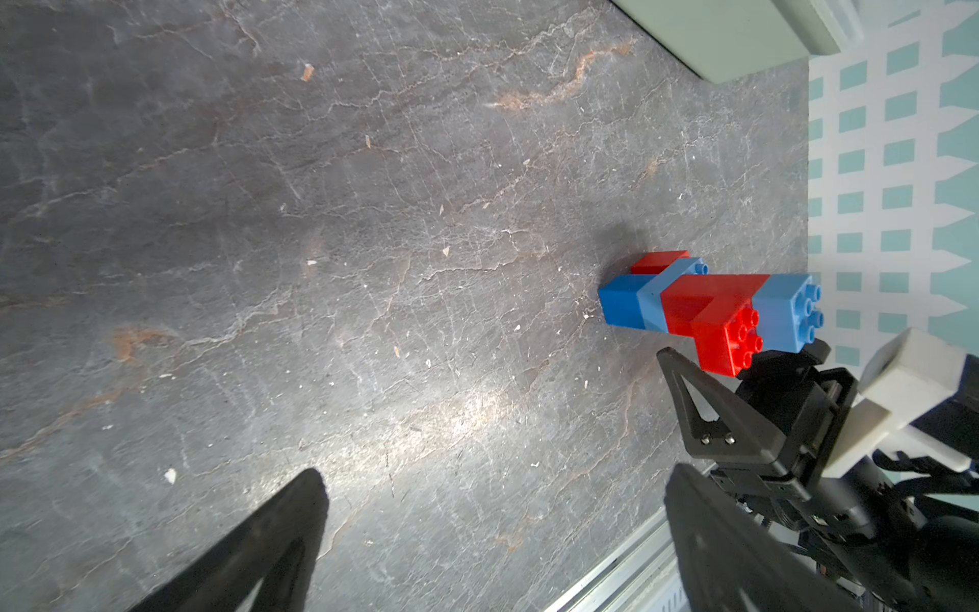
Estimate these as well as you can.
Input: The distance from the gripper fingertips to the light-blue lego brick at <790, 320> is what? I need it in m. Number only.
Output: 0.199
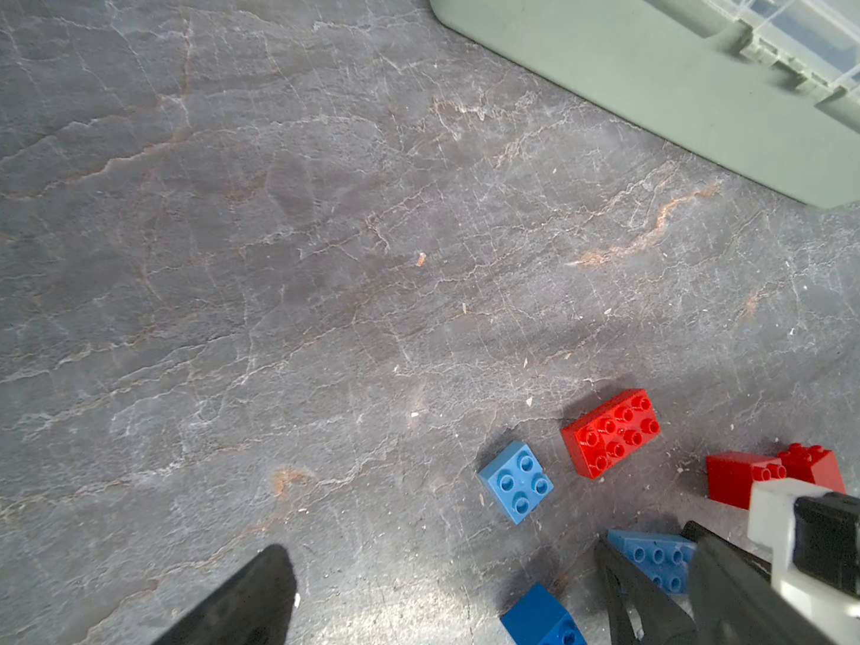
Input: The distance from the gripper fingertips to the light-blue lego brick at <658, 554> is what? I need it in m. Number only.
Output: 0.221
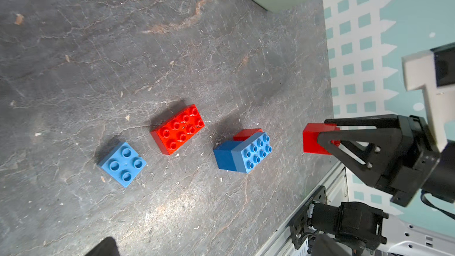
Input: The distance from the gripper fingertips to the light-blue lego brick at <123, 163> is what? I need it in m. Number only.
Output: 0.137
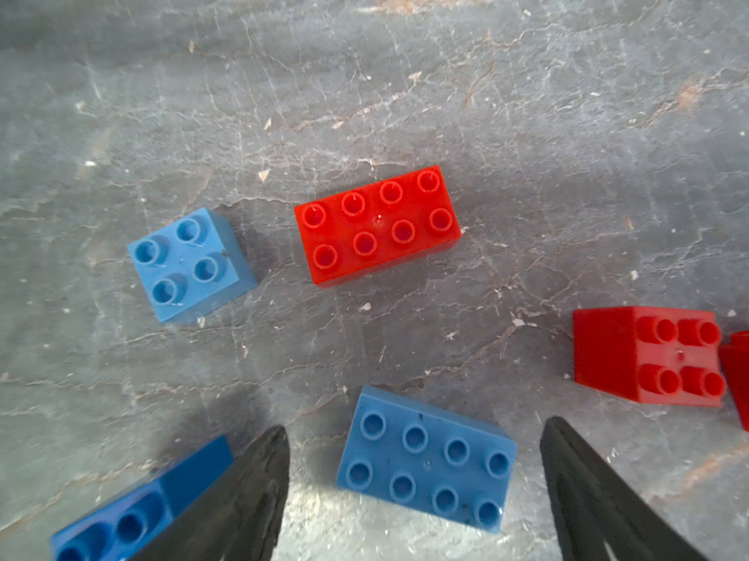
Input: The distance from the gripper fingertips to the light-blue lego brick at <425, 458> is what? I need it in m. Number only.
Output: 0.027
